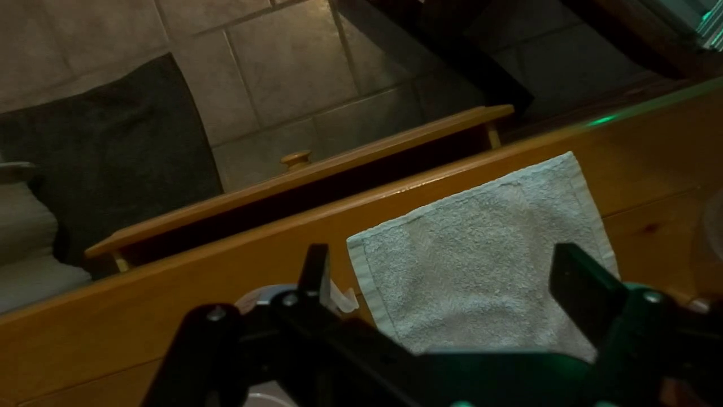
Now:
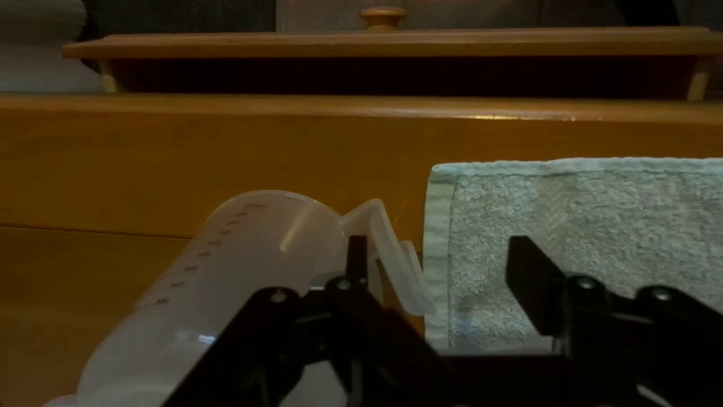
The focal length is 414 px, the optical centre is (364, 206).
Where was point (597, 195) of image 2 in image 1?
[439, 222]
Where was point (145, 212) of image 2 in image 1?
hidden
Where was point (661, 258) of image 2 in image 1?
[489, 243]
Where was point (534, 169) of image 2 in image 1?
[401, 221]
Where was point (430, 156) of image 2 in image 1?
[343, 235]
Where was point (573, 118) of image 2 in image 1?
[408, 188]
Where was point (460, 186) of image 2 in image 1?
[366, 245]
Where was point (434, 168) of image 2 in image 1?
[347, 240]
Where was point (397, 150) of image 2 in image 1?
[325, 238]
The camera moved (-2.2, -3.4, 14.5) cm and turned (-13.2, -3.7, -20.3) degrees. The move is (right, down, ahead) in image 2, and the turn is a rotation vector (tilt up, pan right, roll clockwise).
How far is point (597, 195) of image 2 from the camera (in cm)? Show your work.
In image 1: (439, 222)
Lens distortion: small
Corrected for the turn = (439, 222) rotated by (13.2, 3.7, 20.3) degrees = (474, 158)
Parallax in x = 474 - 597 = -123 px
Pixels from centre = 474 - 364 = 110 px
Depth = (focal length * move right - pixels from centre * move ahead) / parallax = (414 * (-2.2) - 110 * 14.5) / (-123) = (-910.8 - 1595) / (-123) = -2505.8 / (-123) = 20.4 cm
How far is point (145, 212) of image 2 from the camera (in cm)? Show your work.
In image 1: hidden, so can't triangulate
Depth by eye ≈ 26.3 cm
